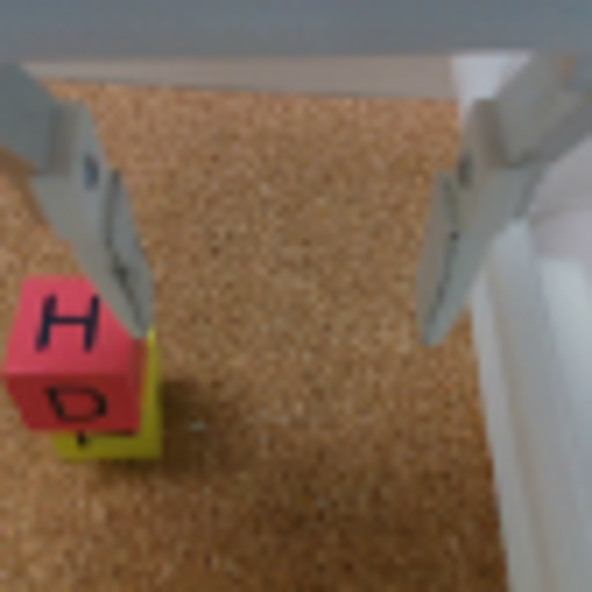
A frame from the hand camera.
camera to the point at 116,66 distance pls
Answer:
40 cm
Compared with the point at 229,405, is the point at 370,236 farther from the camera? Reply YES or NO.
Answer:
YES
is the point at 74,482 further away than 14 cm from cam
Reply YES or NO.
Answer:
YES
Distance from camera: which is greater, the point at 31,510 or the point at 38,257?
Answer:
The point at 38,257
